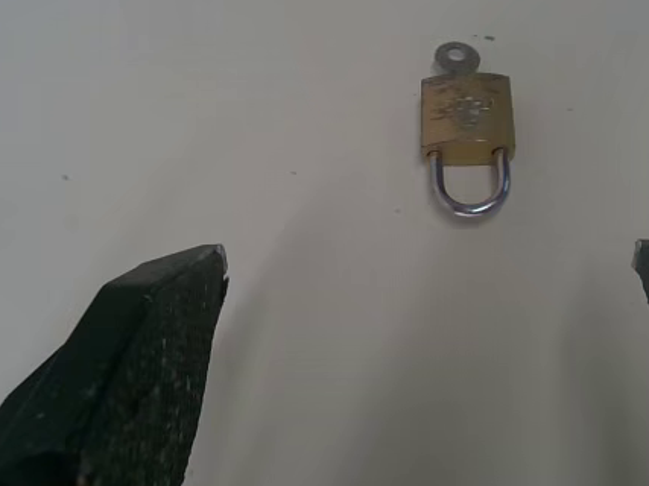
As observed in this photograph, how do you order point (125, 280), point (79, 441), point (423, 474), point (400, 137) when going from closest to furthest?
point (79, 441)
point (125, 280)
point (423, 474)
point (400, 137)

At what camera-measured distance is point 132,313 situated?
7.4 centimetres

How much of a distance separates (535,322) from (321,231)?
5.3cm

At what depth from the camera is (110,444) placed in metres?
0.065

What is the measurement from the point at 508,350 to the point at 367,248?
3.9 centimetres

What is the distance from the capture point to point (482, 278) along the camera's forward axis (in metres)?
0.129

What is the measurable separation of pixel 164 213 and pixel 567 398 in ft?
0.335

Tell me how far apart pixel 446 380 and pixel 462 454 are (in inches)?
0.57

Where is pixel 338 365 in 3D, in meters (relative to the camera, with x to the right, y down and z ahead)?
(0.003, 0.025, 0.127)

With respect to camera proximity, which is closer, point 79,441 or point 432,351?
point 79,441

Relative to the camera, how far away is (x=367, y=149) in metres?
0.151

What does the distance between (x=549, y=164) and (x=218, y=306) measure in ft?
0.278

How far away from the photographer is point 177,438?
0.082 m

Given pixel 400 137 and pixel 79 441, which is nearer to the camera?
pixel 79 441

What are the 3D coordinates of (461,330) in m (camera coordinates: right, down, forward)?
(0.029, 0.018, 0.125)

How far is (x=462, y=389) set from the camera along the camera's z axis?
0.391 ft

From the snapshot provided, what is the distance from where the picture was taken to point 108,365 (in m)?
0.067

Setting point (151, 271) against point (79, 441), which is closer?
point (79, 441)

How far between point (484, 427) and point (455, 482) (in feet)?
0.038

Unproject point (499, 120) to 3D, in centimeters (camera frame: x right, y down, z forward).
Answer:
(4.3, -3.0, 14.2)

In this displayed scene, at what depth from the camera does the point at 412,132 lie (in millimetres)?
152

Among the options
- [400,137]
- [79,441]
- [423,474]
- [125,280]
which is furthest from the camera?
[400,137]

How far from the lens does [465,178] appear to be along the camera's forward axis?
0.146 metres
